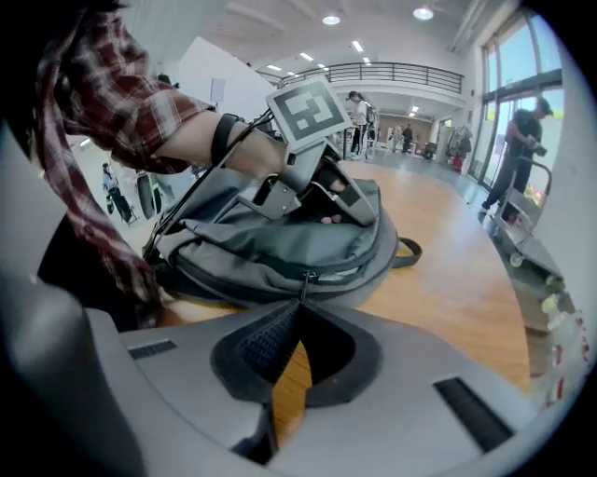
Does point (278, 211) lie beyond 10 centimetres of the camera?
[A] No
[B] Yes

B

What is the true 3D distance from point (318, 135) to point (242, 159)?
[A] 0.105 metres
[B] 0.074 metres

A

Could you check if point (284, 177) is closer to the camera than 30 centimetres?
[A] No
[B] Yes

B

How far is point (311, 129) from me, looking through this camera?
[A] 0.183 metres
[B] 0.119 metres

B

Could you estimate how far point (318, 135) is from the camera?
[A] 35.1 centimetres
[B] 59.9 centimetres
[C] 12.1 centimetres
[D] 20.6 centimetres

C

